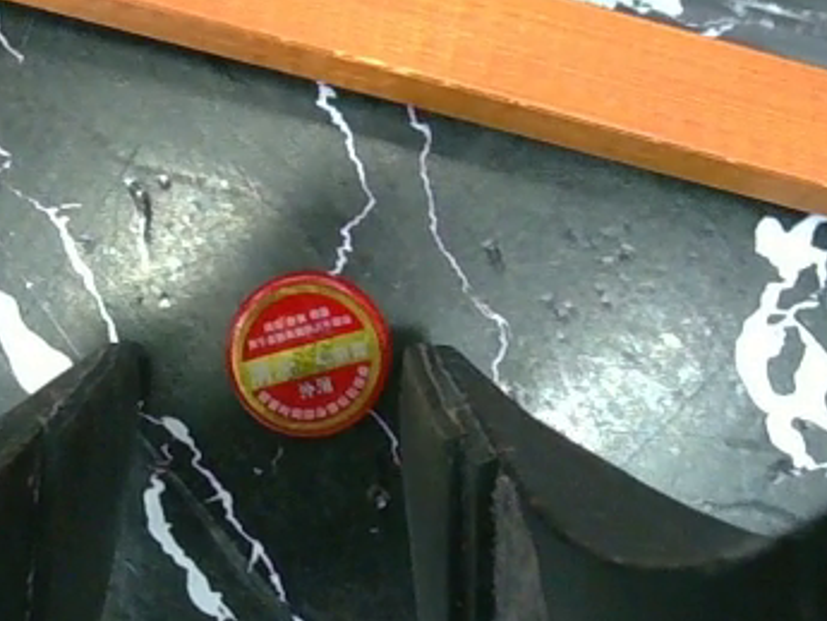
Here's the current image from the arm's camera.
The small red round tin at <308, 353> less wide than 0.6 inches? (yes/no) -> no
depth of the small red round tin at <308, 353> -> That's 5.8 inches.
